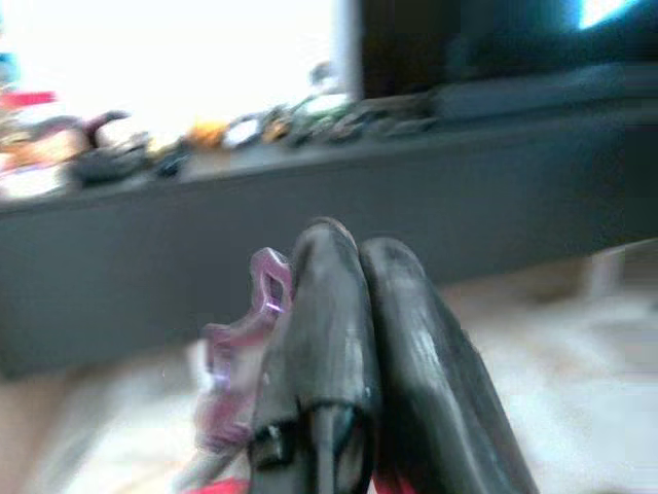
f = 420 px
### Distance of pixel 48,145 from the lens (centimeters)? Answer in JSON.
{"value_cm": 80.8}

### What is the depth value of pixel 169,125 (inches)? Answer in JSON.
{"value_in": 37.9}

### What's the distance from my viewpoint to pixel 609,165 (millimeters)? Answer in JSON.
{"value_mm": 965}

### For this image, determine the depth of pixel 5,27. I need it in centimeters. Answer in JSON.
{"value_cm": 85.2}

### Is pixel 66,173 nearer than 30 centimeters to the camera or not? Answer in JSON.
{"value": false}

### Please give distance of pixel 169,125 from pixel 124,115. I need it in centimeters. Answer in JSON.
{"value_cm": 9.8}

